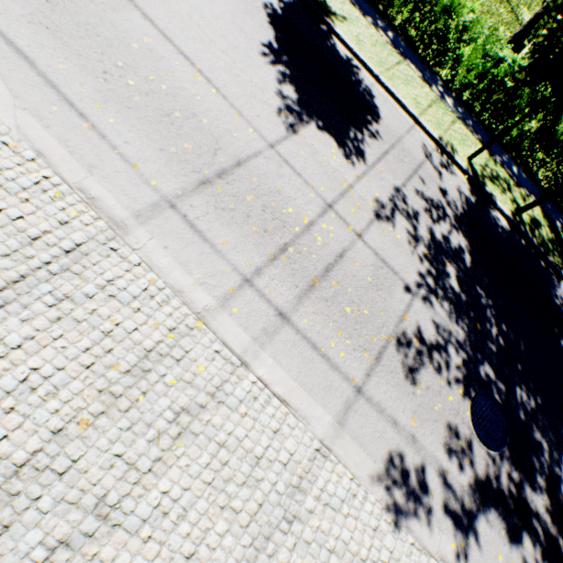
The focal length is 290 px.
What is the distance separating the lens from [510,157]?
10907 mm

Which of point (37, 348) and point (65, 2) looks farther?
point (65, 2)

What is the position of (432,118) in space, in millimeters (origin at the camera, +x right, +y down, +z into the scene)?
(4850, -5231, 9490)

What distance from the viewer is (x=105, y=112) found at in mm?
5032

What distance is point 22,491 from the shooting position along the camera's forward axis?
10.1ft

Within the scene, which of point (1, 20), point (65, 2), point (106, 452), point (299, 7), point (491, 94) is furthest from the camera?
point (491, 94)

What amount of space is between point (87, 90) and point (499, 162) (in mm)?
12226

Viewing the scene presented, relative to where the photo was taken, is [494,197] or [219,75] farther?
[494,197]

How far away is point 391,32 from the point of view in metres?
10.6

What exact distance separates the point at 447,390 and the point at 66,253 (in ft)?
23.1

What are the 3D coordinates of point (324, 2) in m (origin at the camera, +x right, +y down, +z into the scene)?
(1.34, -8.78, 9.31)

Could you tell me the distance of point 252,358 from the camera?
4.54 metres

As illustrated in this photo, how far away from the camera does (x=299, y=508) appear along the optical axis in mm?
4024

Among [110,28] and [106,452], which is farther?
[110,28]

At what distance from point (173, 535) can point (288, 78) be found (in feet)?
29.9

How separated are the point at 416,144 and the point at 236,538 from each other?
395 inches

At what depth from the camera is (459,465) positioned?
17.6 ft

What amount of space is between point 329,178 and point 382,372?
4308mm

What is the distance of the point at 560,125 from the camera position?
973 centimetres

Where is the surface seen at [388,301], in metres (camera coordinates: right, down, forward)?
(2.22, 0.41, 6.11)

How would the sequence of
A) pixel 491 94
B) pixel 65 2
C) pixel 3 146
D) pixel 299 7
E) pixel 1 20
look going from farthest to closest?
pixel 491 94 > pixel 299 7 > pixel 65 2 > pixel 1 20 > pixel 3 146

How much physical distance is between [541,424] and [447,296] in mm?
3518

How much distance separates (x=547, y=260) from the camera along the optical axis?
9.37 meters
